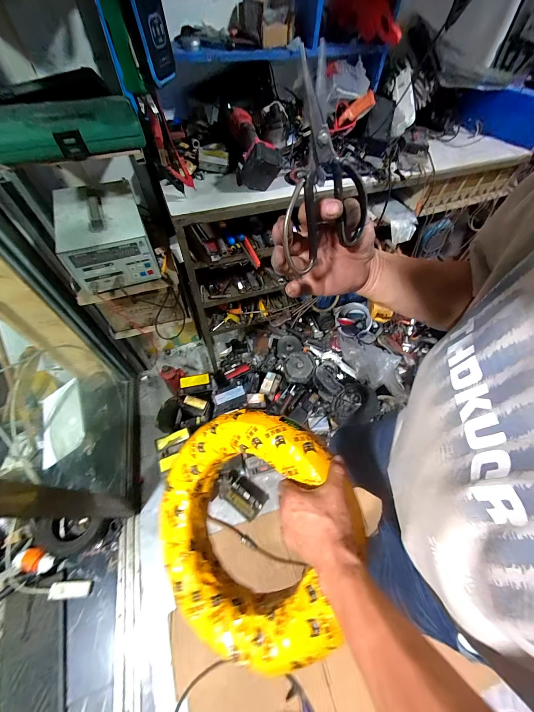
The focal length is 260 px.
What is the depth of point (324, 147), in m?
0.238
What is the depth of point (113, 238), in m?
0.679
